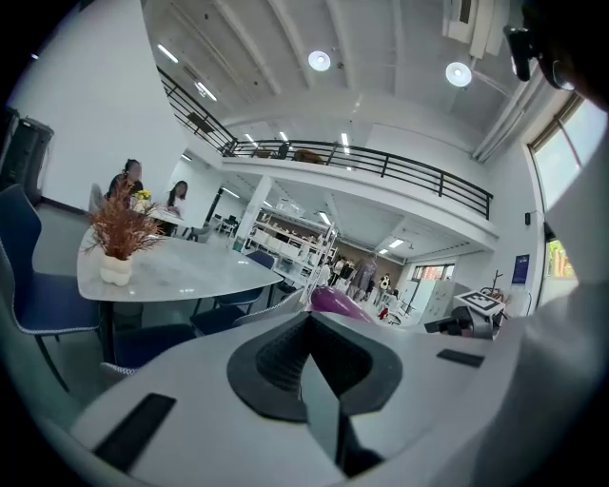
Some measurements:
How far into the scene is the spot at (298,165), counting from the camera? Give it in feet. Return JSON. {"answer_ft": 10.5}
What is the distance between the spot at (434,213) and the spot at (304,166), measured point to point? Give it in feet. Return JSON. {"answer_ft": 9.6}
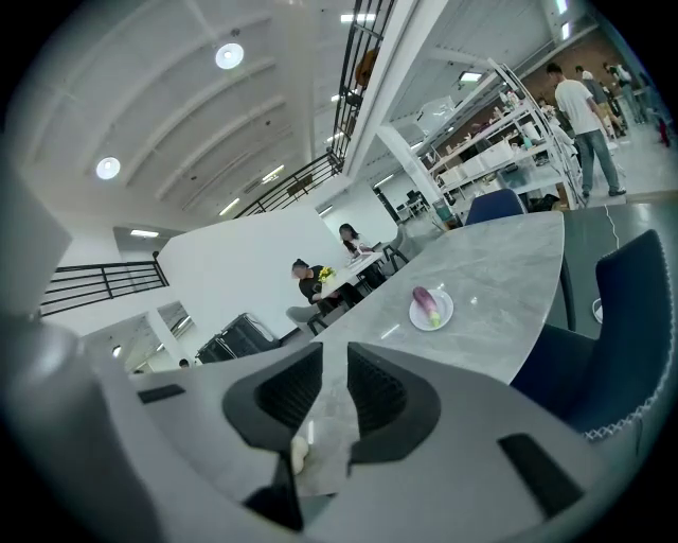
How far into the scene is the eggplant near (424,303), counting from the camera? Give it in feet. Return JSON. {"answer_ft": 1.4}
What is the distance between the eggplant near (424,303) and the spot at (356,273), measured point to point? Give it in feet. Return JSON. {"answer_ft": 3.6}
